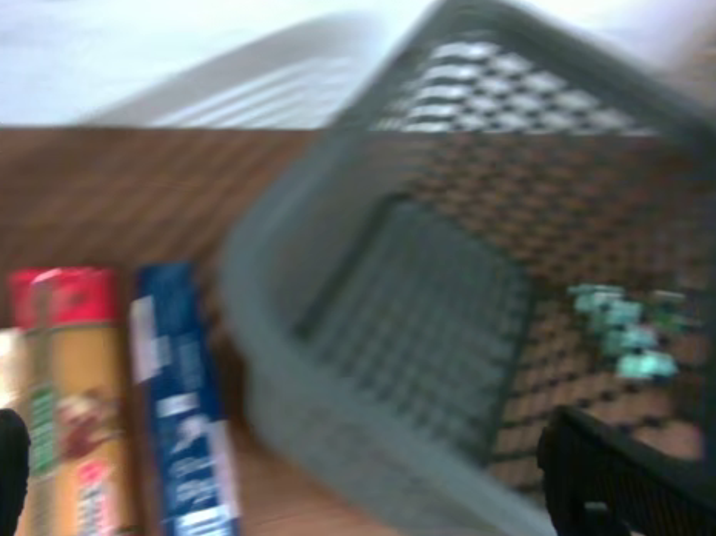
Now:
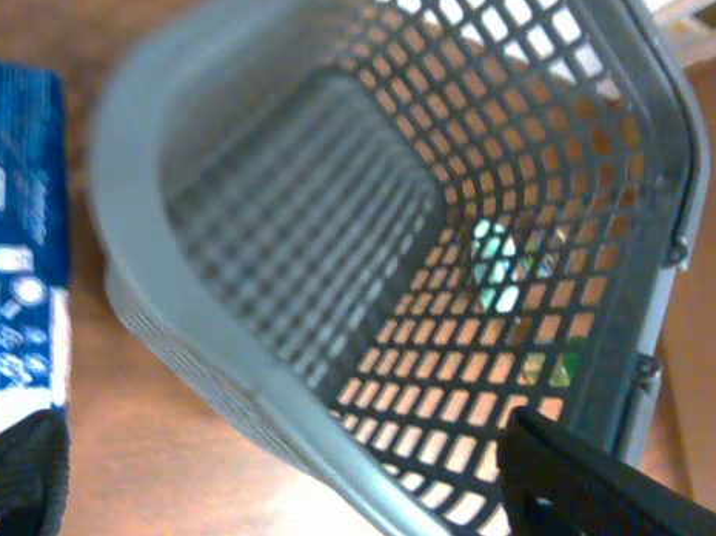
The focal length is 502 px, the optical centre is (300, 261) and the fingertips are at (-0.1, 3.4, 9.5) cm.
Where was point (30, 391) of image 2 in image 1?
[205, 510]
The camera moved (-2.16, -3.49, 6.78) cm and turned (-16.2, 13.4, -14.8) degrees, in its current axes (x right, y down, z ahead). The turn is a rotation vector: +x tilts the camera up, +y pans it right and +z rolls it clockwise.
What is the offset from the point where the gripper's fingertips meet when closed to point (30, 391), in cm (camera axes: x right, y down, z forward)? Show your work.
In image 1: (205, 510)
Lens distortion: small
With the camera's turn undone = (205, 510) rotated by (16.2, -13.4, 14.8) degrees = (46, 319)
Disparity in y = 319 - 391 = -72 px
Pixels from centre = 319 - 261 = 58 px
Depth = (focal length * move down - pixels from centre * move ahead) / disparity = (502 * (-3.49) - 58 * 6.78) / (-72) = (-1751.98 - 393.24) / (-72) = -2145.22 / (-72) = 29.8 cm
Right of the camera ~ -16.3 cm
Down from the camera ~ 7.8 cm
Offset = (right, down, depth) - fingertips = (-16.3, 7.8, 29.8) - (-0.1, 3.4, 9.5) = (-16.2, 4.4, 20.3) cm
Would closing now pinch that exact spot? no
